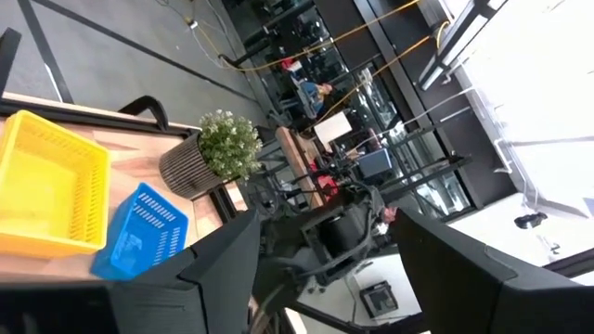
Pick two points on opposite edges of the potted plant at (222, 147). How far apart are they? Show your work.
Physical size ≈ 24.1 cm
Opposite edges: (161, 171), (257, 134)
Size in pixels = √((257 - 161)² + (171 - 134)²) = 103 px
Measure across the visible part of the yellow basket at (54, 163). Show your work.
Physical size ≈ 15.9 cm
Opposite edges: (54, 124), (54, 256)
Size in pixels = 256 - 124 = 132 px
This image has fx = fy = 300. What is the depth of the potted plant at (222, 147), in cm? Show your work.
Depth = focal length · physical size / size in pixels = 300 · 24.1 / 103 = 70.2 cm
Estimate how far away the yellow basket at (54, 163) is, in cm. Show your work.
Depth = focal length · physical size / size in pixels = 300 · 15.9 / 132 = 36.1 cm
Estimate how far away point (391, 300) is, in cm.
433.6
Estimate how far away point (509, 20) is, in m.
3.065
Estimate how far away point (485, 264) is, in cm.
6.4
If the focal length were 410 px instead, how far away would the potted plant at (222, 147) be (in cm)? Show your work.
Depth = focal length · physical size / size in pixels = 410 · 24.1 / 103 = 95.9 cm
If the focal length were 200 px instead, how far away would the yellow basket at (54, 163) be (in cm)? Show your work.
Depth = focal length · physical size / size in pixels = 200 · 15.9 / 132 = 24.1 cm
